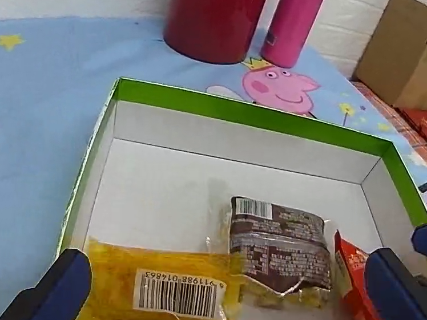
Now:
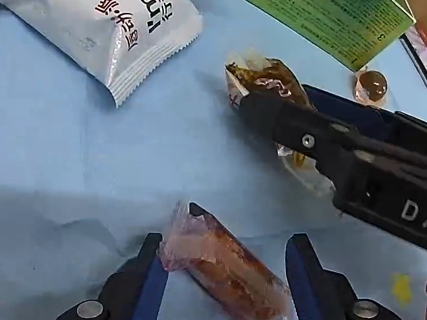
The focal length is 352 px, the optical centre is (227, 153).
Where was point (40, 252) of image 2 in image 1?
out of view
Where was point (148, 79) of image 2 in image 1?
out of view
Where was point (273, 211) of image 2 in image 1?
out of view
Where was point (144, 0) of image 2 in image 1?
out of view
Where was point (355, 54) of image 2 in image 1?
out of view
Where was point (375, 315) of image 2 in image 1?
on the gripper
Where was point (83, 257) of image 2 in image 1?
out of view
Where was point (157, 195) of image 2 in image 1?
out of view
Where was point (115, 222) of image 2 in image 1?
out of view
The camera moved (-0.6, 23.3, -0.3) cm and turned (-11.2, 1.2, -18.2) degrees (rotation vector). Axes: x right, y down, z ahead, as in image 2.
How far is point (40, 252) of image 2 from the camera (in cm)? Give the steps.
In image 1: out of view, so can't triangulate
Depth by eye: about 10.3 cm
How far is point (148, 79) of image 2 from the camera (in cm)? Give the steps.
In image 1: out of view, so can't triangulate
Depth by eye: about 16.0 cm
